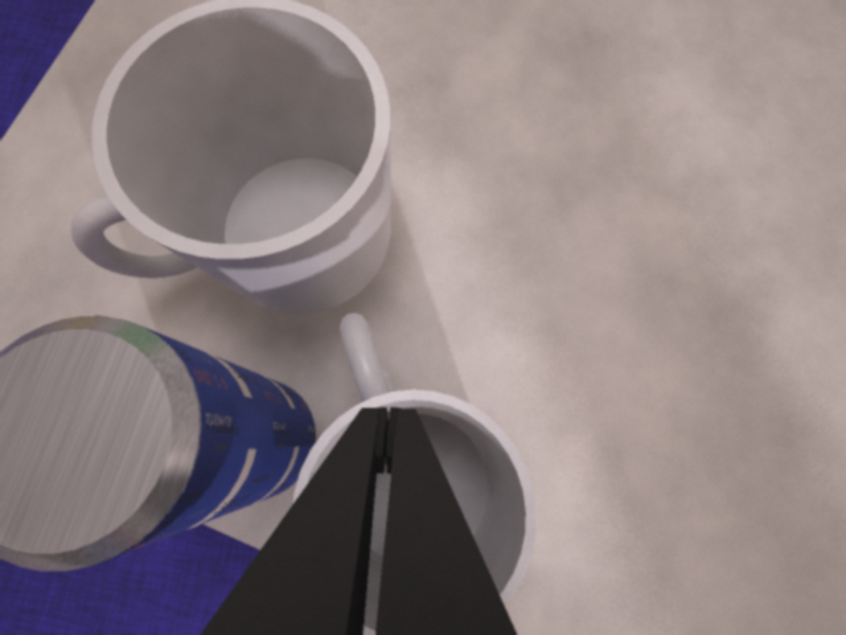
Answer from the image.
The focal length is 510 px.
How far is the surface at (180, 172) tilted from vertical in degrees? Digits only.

3

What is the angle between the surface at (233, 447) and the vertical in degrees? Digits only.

0

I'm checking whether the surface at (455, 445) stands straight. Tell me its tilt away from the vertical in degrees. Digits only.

90

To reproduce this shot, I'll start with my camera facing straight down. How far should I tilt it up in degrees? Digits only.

13

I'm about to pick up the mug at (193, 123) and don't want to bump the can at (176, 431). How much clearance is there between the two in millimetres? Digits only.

28

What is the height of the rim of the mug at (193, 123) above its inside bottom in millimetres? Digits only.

90

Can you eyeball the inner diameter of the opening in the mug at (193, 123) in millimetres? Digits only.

89

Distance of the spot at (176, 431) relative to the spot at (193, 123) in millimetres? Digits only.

154

